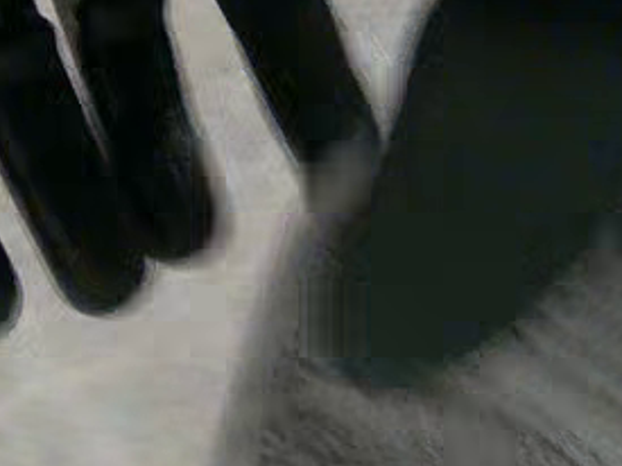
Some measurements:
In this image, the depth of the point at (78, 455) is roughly 56 centimeters.
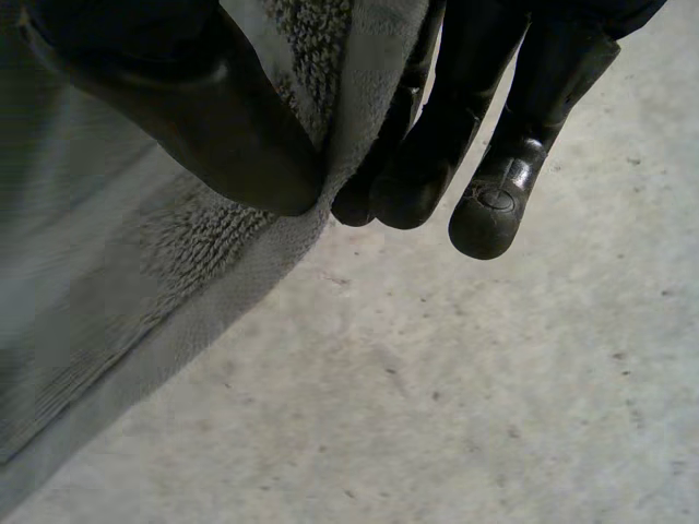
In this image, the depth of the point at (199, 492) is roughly 47 centimeters.
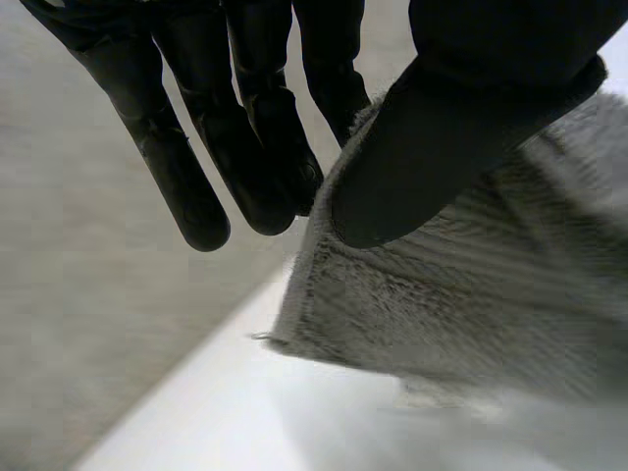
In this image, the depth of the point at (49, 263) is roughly 51 centimeters.
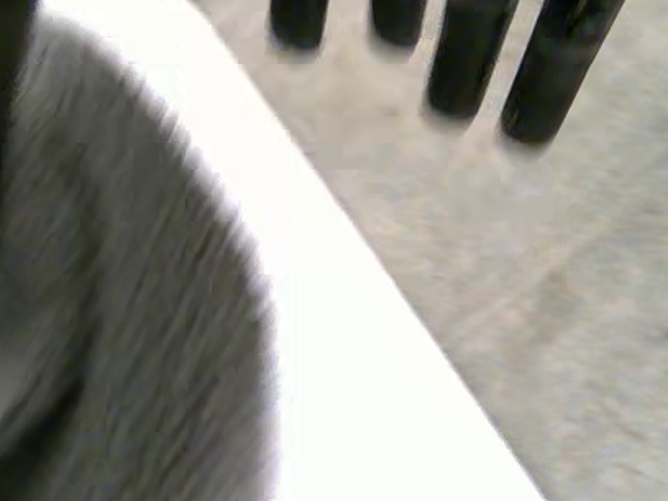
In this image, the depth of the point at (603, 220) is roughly 53 centimeters.
